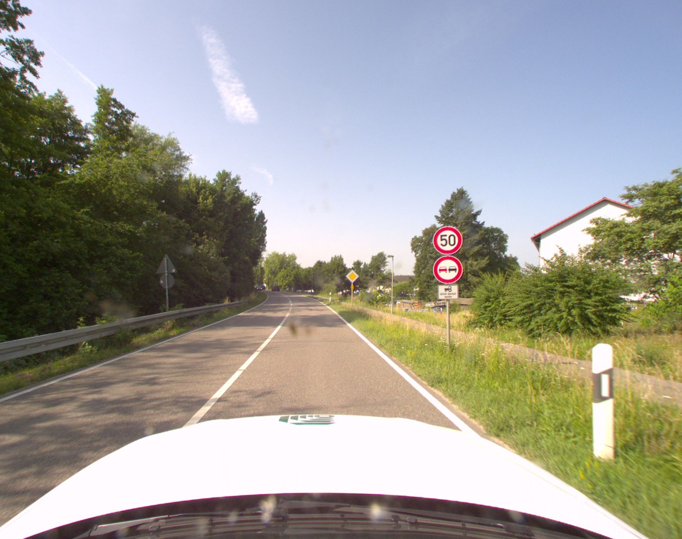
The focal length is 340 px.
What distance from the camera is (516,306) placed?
1289 cm

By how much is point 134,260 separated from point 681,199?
22.6m

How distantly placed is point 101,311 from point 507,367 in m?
17.4

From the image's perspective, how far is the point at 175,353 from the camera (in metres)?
8.00

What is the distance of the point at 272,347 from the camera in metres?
9.07

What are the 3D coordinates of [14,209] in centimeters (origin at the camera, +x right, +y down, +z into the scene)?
(-1334, -243, 1251)

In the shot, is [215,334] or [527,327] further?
[527,327]

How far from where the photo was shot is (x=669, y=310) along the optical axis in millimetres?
10780

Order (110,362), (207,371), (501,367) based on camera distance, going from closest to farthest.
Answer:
(501,367) → (207,371) → (110,362)

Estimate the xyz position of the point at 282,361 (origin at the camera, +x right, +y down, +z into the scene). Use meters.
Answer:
(-1.30, 1.98, 7.21)

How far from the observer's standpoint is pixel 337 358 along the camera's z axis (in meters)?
7.67

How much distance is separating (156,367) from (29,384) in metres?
2.04

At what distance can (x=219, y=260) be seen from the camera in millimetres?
34865

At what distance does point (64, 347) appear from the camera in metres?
6.24

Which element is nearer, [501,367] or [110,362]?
[501,367]

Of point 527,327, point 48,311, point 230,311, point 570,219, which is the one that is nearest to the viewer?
point 527,327

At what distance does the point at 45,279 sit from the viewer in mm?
13731

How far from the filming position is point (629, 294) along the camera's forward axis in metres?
12.0

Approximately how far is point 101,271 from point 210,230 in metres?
20.5

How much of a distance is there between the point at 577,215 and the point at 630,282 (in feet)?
80.9

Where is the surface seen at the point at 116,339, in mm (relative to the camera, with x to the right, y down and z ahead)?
(-5669, 1733, 7869)

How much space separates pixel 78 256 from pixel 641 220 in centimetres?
2385

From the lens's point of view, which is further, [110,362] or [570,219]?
[570,219]
